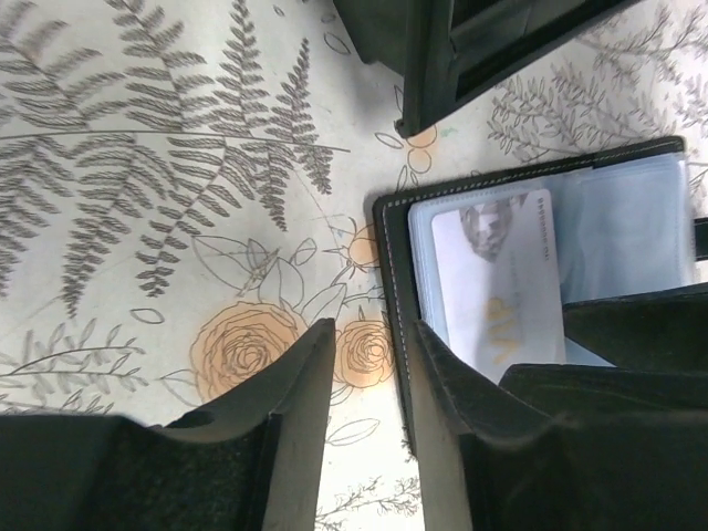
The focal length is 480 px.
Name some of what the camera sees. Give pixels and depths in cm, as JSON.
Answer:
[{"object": "rigid black open-topped box", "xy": [461, 43], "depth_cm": 12.1}]

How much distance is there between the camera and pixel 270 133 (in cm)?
15.4

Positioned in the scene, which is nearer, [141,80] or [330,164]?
[141,80]

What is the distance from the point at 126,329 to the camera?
0.148 m

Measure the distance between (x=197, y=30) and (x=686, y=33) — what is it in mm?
209

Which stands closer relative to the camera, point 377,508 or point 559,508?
point 559,508

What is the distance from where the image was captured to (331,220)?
164 millimetres

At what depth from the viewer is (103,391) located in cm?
14.8

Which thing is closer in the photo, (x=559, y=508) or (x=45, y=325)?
(x=559, y=508)

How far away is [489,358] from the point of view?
0.180 metres

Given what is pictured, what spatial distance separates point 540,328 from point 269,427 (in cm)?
14.6

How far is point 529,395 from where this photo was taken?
0.156 m

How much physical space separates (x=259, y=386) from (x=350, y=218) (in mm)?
86

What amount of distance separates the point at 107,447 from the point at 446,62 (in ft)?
0.368

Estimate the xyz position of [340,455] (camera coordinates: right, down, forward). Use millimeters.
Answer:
(-5, 71, 177)

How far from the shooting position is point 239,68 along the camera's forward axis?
0.486 ft

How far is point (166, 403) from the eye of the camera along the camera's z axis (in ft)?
0.506

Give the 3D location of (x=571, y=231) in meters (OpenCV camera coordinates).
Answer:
(0.088, -0.014, 0.187)
